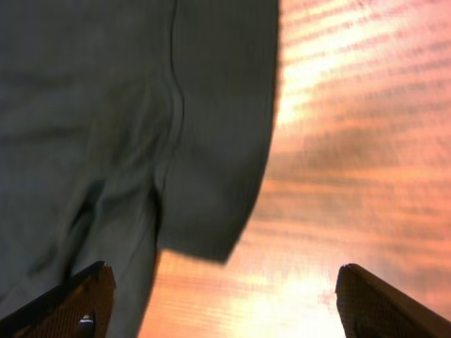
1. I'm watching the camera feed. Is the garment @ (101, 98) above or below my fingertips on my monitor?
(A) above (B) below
A
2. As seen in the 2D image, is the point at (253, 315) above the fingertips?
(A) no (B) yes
A
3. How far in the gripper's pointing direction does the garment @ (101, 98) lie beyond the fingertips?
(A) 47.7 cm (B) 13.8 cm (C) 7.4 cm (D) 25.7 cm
B
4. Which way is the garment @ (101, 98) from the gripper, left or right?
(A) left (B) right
A
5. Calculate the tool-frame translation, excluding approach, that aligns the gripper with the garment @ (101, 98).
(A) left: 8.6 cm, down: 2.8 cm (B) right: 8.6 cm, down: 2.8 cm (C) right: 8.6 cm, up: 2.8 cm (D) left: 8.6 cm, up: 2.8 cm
D
